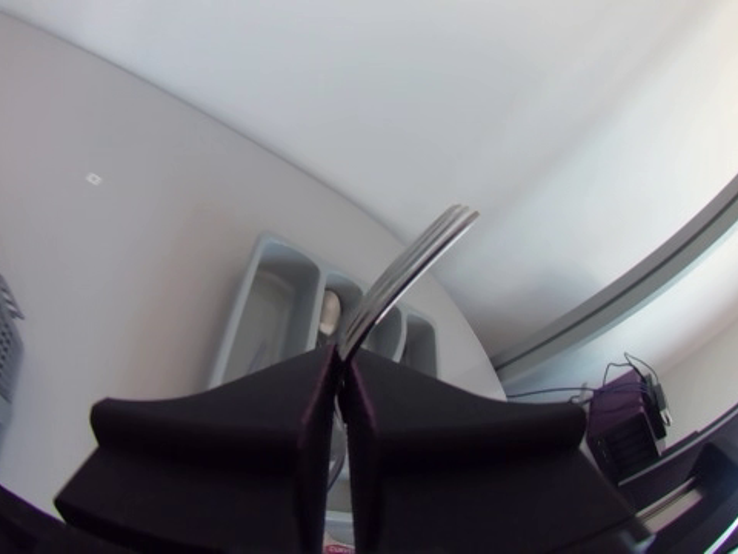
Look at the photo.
> What's farther from the viewpoint: the spot at pixel column 549, row 123 or the grey organizer at column 269, row 300?
the spot at pixel column 549, row 123
> depth check: the spot at pixel column 345, row 166 vs the spot at pixel column 99, row 122, which is farther
the spot at pixel column 345, row 166
> Relative to the camera, is the spot at pixel column 414, row 365 nearer than the spot at pixel column 280, row 336?
no
> what depth is the spot at pixel column 325, row 156 at
A rough figure will do.
about 0.61 m
> The spot at pixel column 99, row 122 is how far from the grey organizer at column 269, row 300? A rough figure will do.
about 0.38 m
> Depth to the spot at pixel column 566, row 456, please. A rough figure will do.
about 0.04 m
